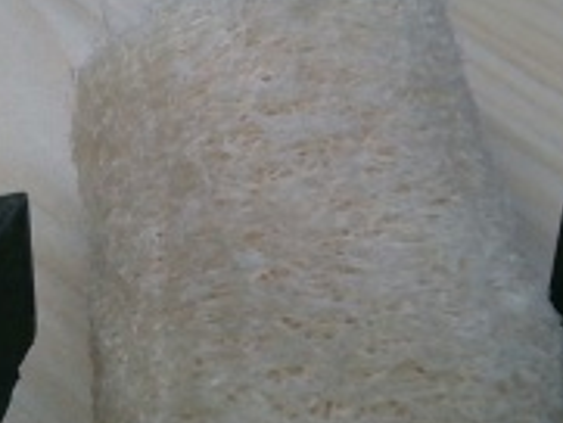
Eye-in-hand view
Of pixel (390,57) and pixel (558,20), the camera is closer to pixel (390,57).
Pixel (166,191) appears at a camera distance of 7.8 cm.
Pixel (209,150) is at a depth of 7.7 cm.
